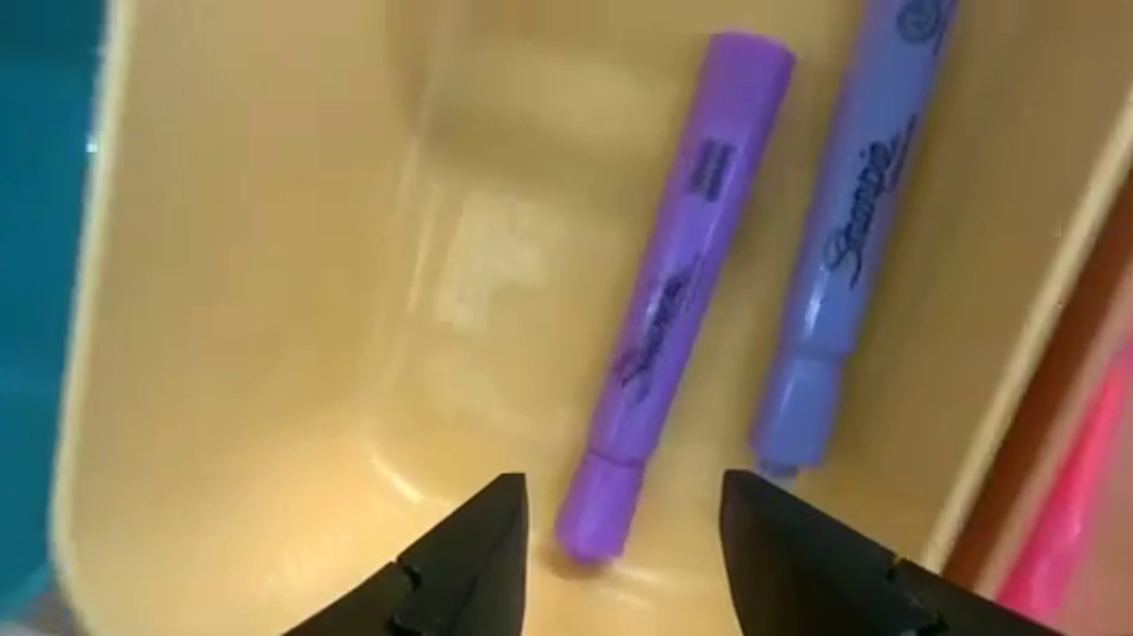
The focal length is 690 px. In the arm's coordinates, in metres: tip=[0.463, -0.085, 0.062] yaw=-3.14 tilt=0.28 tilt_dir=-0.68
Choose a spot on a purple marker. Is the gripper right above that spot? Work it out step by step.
Purple marker: pixel (671, 301)
Where the gripper would land: (652, 424)
Error right in the picture: about 0.004 m
Error up in the picture: about 0.028 m
Picture right, in the arm's axes = (cos(yaw), sin(yaw)) = (cos(-3.14), sin(-3.14)) = (-1.000, -0.002)
Picture up, in the arm's axes = (-sin(yaw), cos(yaw)) = (0.002, -1.000)
Move = error right * picture right + error up * picture up = 0.004 * (-1.000, -0.002) + 0.028 * (0.002, -1.000) = (-0.004, -0.028) m
Target = tip + move = (0.463, -0.085) + (-0.004, -0.028) = (0.459, -0.113) m
Distance to move = sqrt((-0.004)^2 + (-0.028)^2) = 0.028 m
Lined up (within 0.02 m)? 0.028 >= 0.02, so no
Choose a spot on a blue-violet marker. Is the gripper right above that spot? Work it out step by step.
Blue-violet marker: pixel (857, 233)
Where the gripper would land: (652, 424)
Error right in the picture: about 0.041 m
Error up in the picture: about 0.042 m
Picture right, in the arm's axes = (cos(yaw), sin(yaw)) = (cos(-3.14), sin(-3.14)) = (-1.000, -0.002)
Picture up, in the arm's axes = (-sin(yaw), cos(yaw)) = (0.002, -1.000)
Move = error right * picture right + error up * picture up = 0.041 * (-1.000, -0.002) + 0.042 * (0.002, -1.000) = (-0.041, -0.042) m
Target = tip + move = (0.463, -0.085) + (-0.041, -0.042) = (0.422, -0.127) m
Distance to move = sqrt((-0.041)^2 + (-0.042)^2) = 0.059 m
Lined up (within 0.02 m)? 0.059 >= 0.02, so no
